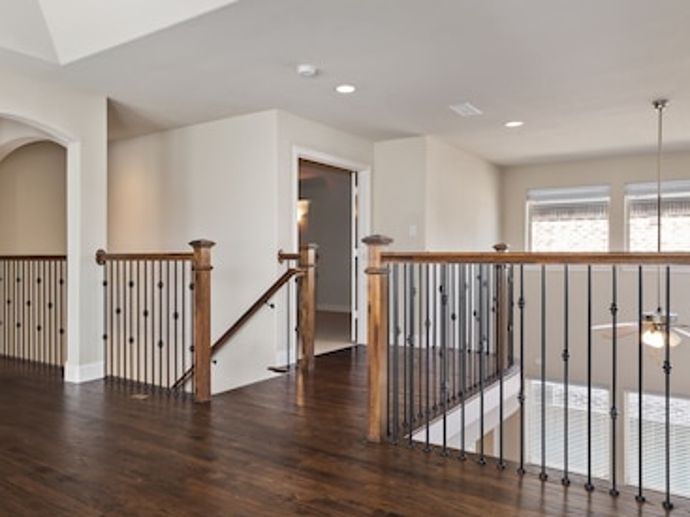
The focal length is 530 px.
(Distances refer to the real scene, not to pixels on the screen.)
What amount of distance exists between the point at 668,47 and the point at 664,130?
8.19 ft

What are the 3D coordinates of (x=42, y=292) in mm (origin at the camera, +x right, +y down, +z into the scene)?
(-3131, 355, 5732)

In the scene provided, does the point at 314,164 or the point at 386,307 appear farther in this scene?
the point at 314,164

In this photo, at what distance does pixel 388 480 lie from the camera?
8.24 feet

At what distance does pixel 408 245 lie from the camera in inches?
244

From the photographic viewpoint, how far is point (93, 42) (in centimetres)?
375

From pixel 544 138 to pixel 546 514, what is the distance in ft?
15.9

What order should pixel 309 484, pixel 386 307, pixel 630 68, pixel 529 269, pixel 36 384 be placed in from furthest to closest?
pixel 529 269, pixel 36 384, pixel 630 68, pixel 386 307, pixel 309 484

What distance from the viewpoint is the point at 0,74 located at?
13.6 feet

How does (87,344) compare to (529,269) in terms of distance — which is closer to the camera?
(87,344)

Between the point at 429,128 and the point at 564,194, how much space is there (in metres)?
2.90

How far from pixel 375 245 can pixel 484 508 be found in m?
1.49

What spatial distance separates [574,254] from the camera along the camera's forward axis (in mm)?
2362

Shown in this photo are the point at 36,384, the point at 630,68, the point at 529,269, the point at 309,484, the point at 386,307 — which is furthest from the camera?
the point at 529,269

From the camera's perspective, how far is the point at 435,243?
622 centimetres

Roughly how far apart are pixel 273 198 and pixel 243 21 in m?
2.12

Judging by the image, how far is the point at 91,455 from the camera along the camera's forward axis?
2909 mm

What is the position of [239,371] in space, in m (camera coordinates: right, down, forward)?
(-1.02, 1.12, 5.32)

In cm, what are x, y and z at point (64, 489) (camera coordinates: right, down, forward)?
(-127, 105, 249)

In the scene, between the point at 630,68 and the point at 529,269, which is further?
the point at 529,269

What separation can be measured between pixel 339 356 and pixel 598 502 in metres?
3.64

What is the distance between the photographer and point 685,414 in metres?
6.95

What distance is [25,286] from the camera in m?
5.84
